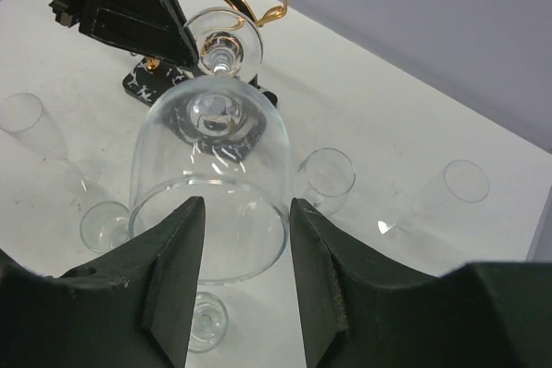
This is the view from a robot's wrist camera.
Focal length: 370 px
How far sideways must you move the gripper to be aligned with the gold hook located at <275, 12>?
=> 27 mm to the right
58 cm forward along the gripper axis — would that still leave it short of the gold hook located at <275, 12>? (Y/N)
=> N
